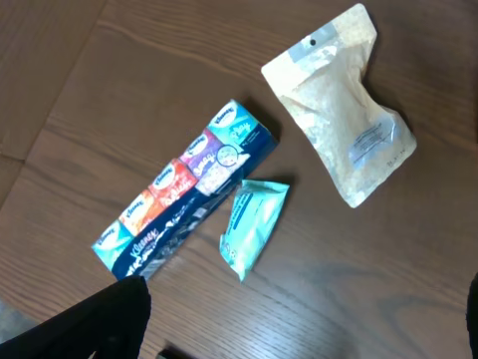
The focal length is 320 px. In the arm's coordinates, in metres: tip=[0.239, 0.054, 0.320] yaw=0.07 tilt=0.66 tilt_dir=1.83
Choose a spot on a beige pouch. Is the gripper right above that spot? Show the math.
Beige pouch: at (358, 134)
Spot straight below the gripper: (320, 253)
Offset right in the picture ≈ 0.048 m
Offset up in the picture ≈ 0.143 m
Picture right, in the arm's axes = (cos(yaw), sin(yaw)) = (cos(0.07), sin(0.07)) = (0.998, 0.070)
Picture up, in the arm's axes = (-sin(yaw), cos(yaw)) = (-0.070, 0.998)
Move = offset right × picture right + offset up × picture up = 0.048 × (0.998, 0.070) + 0.143 × (-0.070, 0.998) = (0.038, 0.146) m
New position = tip + move = (0.239, 0.054) + (0.038, 0.146) = (0.277, 0.200) m
Length of the move = √(0.038² + 0.146²) = 0.151 m
Lined up (within 0.02 m)? 0.151 ≥ 0.02, so no
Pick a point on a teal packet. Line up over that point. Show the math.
Teal packet: at (258, 202)
Spot straight below the gripper: (320, 253)
Offset right in the picture ≈ -0.073 m
Offset up in the picture ≈ 0.060 m
Picture right, in the arm's axes = (cos(yaw), sin(yaw)) = (cos(0.07), sin(0.07)) = (0.998, 0.070)
Picture up, in the arm's axes = (-sin(yaw), cos(yaw)) = (-0.070, 0.998)
Move = offset right × picture right + offset up × picture up = -0.073 × (0.998, 0.070) + 0.060 × (-0.070, 0.998) = (-0.077, 0.055) m
New position = tip + move = (0.239, 0.054) + (-0.077, 0.055) = (0.162, 0.109) m
Length of the move = √((-0.077)² + 0.055²) = 0.095 m
Lined up to begin with (within 0.02 m)? 0.095 ≥ 0.02, so no
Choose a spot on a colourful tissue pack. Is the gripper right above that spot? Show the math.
Colourful tissue pack: at (198, 179)
Spot straight below the gripper: (320, 253)
Offset right in the picture ≈ -0.146 m
Offset up in the picture ≈ 0.090 m
Picture right, in the arm's axes = (cos(yaw), sin(yaw)) = (cos(0.07), sin(0.07)) = (0.998, 0.070)
Picture up, in the arm's axes = (-sin(yaw), cos(yaw)) = (-0.070, 0.998)
Move = offset right × picture right + offset up × picture up = -0.146 × (0.998, 0.070) + 0.090 × (-0.070, 0.998) = (-0.152, 0.080) m
New position = tip + move = (0.239, 0.054) + (-0.152, 0.080) = (0.087, 0.134) m
Length of the move = √((-0.152)² + 0.080²) = 0.172 m
Lined up (within 0.02 m)? 0.172 ≥ 0.02, so no
